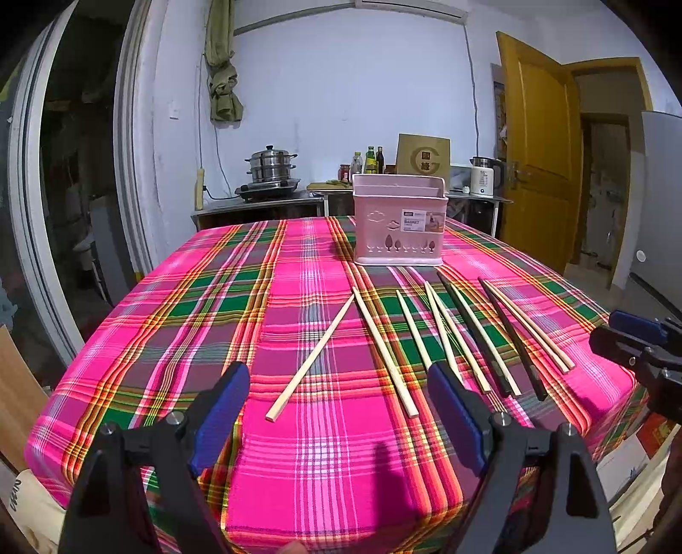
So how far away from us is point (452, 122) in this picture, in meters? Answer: The scene depth at point (452, 122) is 1.43 m.
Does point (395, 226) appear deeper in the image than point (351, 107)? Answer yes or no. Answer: No.
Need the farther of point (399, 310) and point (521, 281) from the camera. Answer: In this photo, of point (399, 310) and point (521, 281), the more distant one is point (521, 281).
